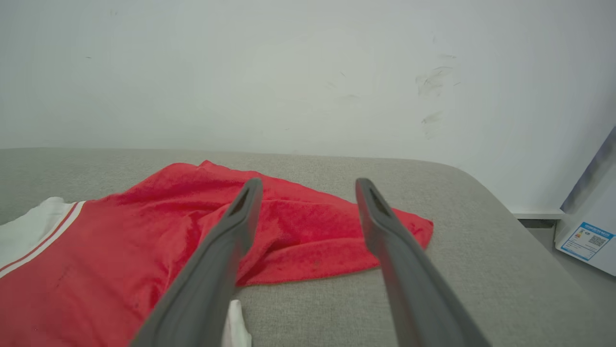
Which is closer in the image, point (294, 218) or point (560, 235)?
point (294, 218)

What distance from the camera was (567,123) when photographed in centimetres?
57.2

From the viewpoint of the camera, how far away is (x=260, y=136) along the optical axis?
628 mm

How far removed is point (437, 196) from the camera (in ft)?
1.126

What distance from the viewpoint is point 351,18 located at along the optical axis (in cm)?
49.4

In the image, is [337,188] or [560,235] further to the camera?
[560,235]

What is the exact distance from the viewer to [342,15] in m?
0.493

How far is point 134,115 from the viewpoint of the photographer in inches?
24.26

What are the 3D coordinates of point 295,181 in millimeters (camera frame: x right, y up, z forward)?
(-18, -14, 357)

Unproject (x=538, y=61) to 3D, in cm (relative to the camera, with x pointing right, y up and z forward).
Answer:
(52.9, 25.3, 51.1)

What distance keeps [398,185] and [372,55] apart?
327 millimetres

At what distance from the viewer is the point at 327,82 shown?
556mm

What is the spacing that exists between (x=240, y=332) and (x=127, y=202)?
219 mm

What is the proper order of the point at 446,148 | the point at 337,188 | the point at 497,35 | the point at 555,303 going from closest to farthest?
the point at 555,303
the point at 337,188
the point at 497,35
the point at 446,148

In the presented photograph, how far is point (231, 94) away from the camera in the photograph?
1.905 ft

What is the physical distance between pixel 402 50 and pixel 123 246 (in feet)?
1.966

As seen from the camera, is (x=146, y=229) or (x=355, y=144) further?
(x=355, y=144)

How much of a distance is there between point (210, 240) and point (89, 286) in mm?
207

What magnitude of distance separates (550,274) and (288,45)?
1.885ft

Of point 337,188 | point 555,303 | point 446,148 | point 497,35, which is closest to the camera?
point 555,303

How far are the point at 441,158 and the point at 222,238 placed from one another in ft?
2.247

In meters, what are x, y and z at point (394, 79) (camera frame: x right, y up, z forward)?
(0.204, 0.217, 0.547)

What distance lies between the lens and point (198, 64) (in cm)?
55.1
